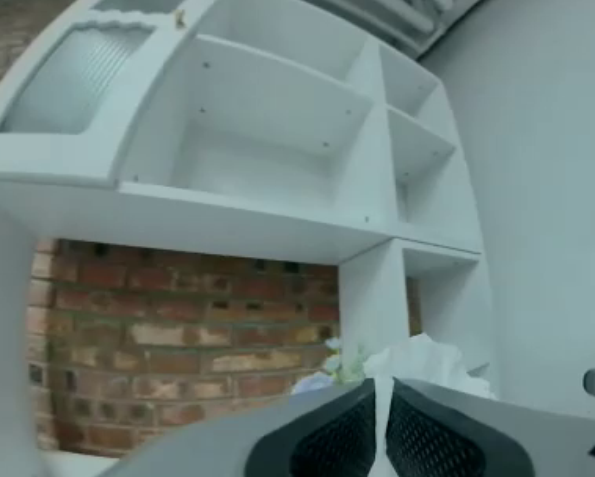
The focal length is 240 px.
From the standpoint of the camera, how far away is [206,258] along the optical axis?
0.559m

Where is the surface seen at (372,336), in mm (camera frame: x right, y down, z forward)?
(130, 179, 390)

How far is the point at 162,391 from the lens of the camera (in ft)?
1.455

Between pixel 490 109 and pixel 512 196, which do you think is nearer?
pixel 512 196

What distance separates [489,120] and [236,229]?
106.4 cm

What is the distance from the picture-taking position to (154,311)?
0.494 m

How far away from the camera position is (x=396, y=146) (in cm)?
58.1

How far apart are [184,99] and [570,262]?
42.63 inches

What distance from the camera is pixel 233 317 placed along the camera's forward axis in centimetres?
53.4

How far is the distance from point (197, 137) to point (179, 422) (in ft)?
2.089

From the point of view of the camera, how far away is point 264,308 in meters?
0.559

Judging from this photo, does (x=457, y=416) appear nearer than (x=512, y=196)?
Yes

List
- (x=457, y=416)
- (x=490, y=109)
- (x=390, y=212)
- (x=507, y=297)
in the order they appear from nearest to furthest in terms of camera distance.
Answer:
(x=457, y=416)
(x=390, y=212)
(x=507, y=297)
(x=490, y=109)

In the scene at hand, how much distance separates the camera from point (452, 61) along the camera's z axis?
37.47 inches

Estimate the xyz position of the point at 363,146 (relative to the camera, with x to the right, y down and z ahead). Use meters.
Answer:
(0.134, -0.203, 0.488)

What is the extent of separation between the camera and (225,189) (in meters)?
0.554

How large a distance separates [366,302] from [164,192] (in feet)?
1.199

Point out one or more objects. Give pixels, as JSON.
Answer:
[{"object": "tissue", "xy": [419, 363]}]
